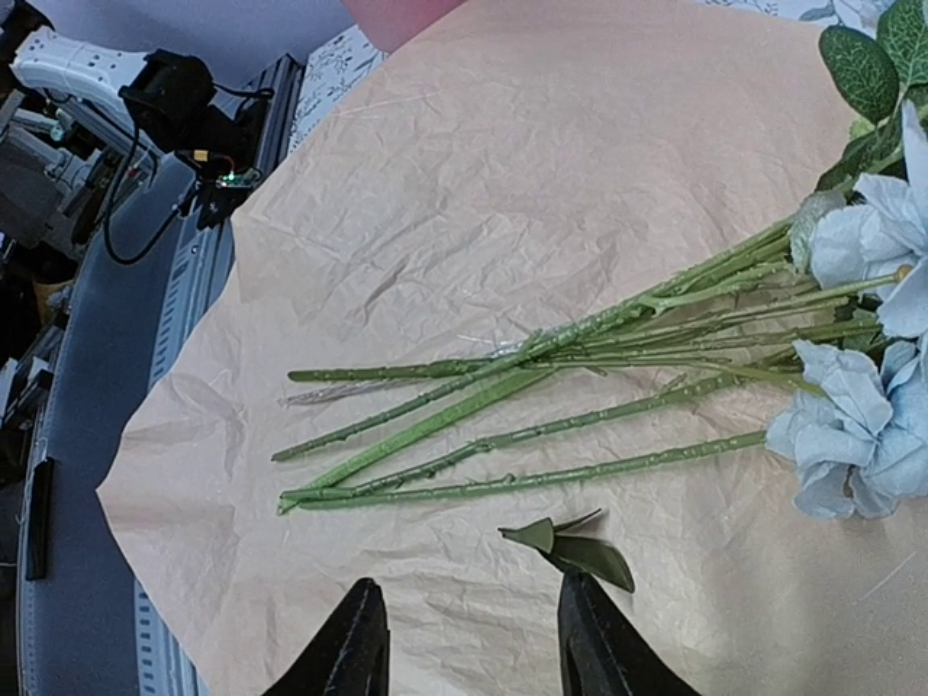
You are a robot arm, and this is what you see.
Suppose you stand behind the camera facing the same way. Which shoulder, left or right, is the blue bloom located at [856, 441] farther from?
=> left
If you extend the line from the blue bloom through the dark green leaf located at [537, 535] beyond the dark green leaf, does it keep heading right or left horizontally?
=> left
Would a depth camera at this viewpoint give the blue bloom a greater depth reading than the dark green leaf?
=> no
